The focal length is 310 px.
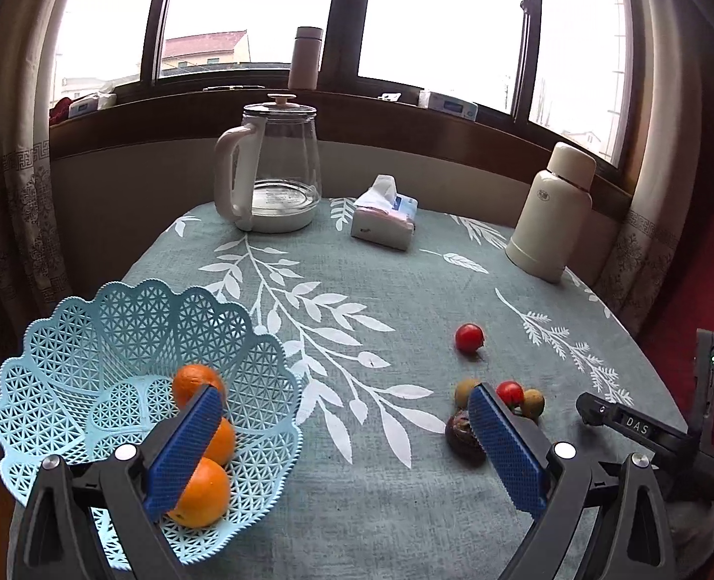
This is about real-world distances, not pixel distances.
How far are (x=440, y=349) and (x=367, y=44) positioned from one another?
2.585 ft

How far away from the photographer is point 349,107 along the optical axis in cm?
59.1

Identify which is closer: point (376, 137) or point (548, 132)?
point (376, 137)

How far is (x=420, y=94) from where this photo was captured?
641 mm

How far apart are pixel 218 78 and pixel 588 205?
87.6cm

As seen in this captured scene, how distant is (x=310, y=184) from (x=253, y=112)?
145mm

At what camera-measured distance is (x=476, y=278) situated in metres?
0.420

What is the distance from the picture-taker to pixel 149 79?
1.777 feet

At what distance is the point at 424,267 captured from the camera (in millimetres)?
419

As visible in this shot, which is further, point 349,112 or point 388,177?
point 349,112

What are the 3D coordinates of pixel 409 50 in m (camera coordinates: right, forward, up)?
(0.150, 0.645, 0.653)

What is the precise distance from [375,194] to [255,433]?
0.415 meters

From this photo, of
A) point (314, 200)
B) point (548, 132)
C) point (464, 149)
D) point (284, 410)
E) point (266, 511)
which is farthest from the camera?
point (548, 132)

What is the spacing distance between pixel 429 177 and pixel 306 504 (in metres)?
0.702

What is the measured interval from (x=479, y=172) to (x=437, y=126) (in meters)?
0.160

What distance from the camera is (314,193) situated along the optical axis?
1.533ft

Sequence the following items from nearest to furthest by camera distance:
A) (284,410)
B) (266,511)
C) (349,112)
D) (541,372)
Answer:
1. (266,511)
2. (284,410)
3. (541,372)
4. (349,112)

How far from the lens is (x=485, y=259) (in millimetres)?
486

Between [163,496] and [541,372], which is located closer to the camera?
[163,496]

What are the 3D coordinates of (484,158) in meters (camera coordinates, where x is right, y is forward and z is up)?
(0.321, 0.673, 0.329)

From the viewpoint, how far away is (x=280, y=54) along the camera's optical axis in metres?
0.617

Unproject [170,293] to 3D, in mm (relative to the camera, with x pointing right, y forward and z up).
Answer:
(-153, 221, -1)

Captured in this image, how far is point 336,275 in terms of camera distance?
0.365m
